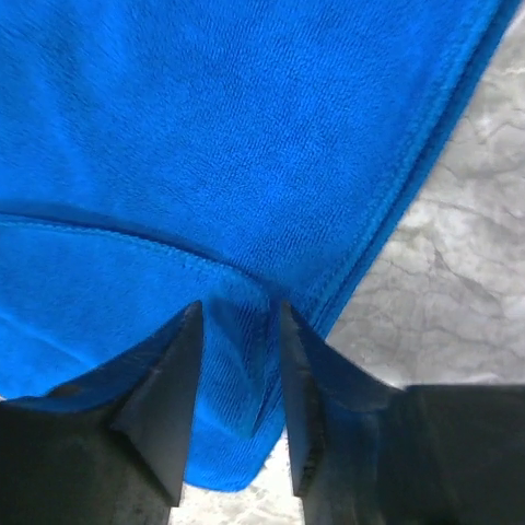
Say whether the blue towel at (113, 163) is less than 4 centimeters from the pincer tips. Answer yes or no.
no
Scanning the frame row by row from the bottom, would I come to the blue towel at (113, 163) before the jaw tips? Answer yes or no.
no
